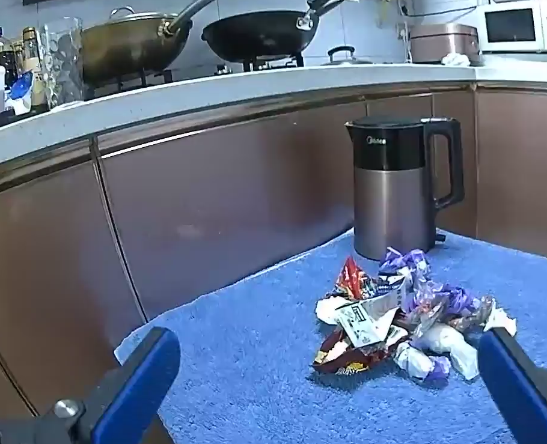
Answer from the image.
Between the surface at 157,65 and the surface at 148,144, the one more in the foreground is the surface at 148,144.
In this image, the depth of the surface at 94,354 is roughly 0.507 meters.
Checking the surface at 242,255 against the surface at 395,396, the one with less depth is the surface at 395,396.
As the crow flies, the surface at 157,65 to the surface at 148,144 is 0.321 meters.
The direct distance between the surface at 242,255 and the surface at 447,10 works out to 1.678 meters.
The camera's distance to the surface at 158,354 comes out to 0.103 meters.
